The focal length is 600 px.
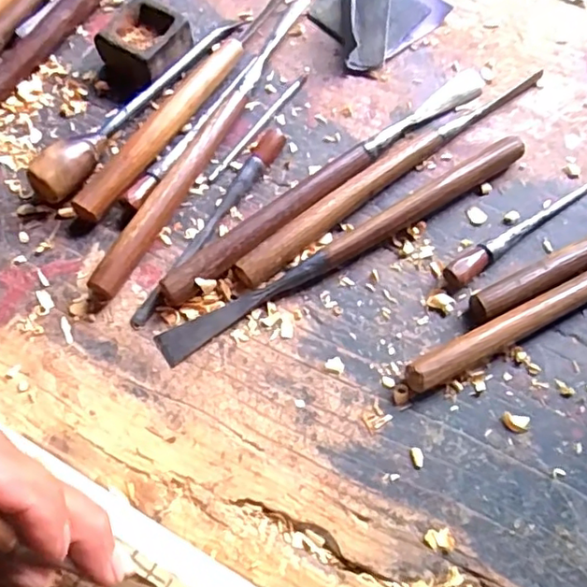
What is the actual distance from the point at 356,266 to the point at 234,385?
102mm

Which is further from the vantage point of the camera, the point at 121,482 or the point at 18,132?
the point at 18,132

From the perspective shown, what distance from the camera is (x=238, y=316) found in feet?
1.126

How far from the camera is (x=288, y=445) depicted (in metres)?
0.319

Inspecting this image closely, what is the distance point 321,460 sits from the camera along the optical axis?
0.317 m

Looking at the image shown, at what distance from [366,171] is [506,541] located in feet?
0.730

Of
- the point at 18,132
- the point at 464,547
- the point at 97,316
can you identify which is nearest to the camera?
the point at 464,547

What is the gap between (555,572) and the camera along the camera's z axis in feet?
0.982

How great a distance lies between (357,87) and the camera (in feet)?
1.367

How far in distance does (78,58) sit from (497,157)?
0.966 feet

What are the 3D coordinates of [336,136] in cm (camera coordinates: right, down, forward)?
(2.8, -10.4, 39.9)

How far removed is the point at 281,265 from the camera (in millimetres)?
352

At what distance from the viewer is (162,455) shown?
315 mm

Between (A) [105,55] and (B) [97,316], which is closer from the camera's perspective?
(B) [97,316]

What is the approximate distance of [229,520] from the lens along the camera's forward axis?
0.304 meters

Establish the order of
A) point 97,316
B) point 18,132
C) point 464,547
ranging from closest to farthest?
point 464,547 → point 97,316 → point 18,132

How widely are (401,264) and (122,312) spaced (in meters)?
0.167

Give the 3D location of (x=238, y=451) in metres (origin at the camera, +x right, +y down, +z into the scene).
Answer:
(-0.029, 0.084, 0.317)

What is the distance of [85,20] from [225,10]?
0.101 meters

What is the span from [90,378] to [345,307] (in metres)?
0.149

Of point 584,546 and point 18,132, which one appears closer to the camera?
point 584,546

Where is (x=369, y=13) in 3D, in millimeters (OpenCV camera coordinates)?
(53, -196, 421)

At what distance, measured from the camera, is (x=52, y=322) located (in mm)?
342
